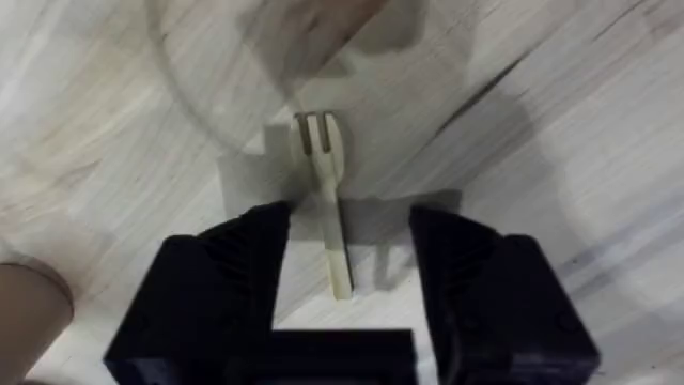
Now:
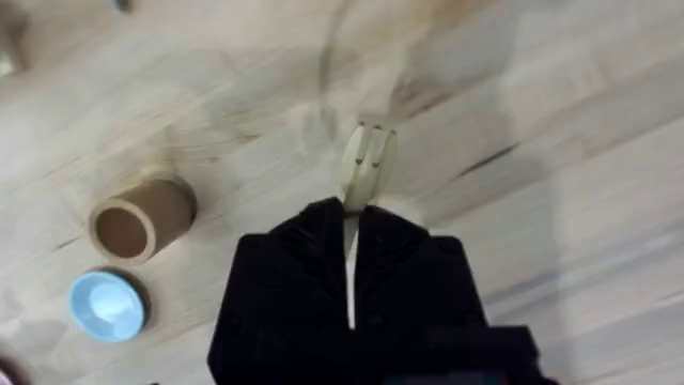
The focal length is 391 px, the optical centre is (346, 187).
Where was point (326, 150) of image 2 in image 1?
[209, 154]
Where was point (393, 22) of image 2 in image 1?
out of view
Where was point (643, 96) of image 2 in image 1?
out of view
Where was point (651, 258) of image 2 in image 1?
out of view
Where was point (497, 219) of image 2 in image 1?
[516, 182]
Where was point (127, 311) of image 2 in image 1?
out of view
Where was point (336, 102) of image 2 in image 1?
[189, 71]
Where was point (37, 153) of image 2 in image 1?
out of view
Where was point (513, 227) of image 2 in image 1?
[544, 186]
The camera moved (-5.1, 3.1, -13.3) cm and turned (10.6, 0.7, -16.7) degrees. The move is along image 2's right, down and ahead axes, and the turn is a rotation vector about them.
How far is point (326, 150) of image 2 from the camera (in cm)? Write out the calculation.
In image 1: (209, 154)
Lens distortion: small
Without the rotation = (209, 154) rotated by (-10.6, -0.7, 16.7) degrees = (210, 187)
Parallax in x = 210 - 326 = -116 px
Pixels from centre = 210 - 346 = -136 px
Depth = (focal length * move right - pixels from centre * move ahead) / parallax = (391 * (-5.1) - (-136) * (-13.3)) / (-116) = (-1994.1 - 1808.8) / (-116) = -3802.9 / (-116) = 32.8 cm
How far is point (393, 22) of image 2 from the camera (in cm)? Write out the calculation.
In image 1: out of view, so can't triangulate
Depth by eye: about 29.4 cm
